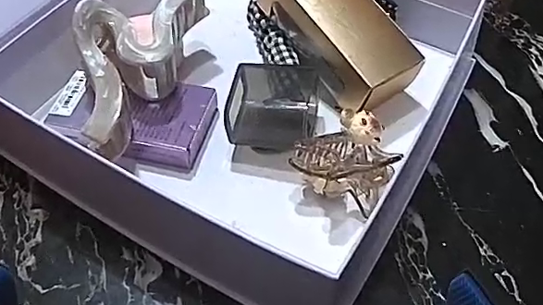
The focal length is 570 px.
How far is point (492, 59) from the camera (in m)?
0.359
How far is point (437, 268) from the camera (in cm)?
25.4
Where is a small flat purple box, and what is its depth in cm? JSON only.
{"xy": [175, 130], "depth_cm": 30.2}
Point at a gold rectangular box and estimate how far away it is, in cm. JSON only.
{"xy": [341, 29], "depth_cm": 30.7}
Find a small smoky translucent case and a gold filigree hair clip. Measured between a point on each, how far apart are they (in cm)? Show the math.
Small smoky translucent case: pixel (272, 107), depth: about 28.7 cm
Gold filigree hair clip: pixel (341, 163), depth: about 26.6 cm
Offset across the image: about 4.1 cm
Depth offset = 28.7 - 26.6 = 2.1 cm
Total distance = sqrt(offset across the image^2 + depth offset^2) = sqrt(4.1^2 + 2.1^2) = 4.6 cm
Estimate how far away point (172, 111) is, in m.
0.312
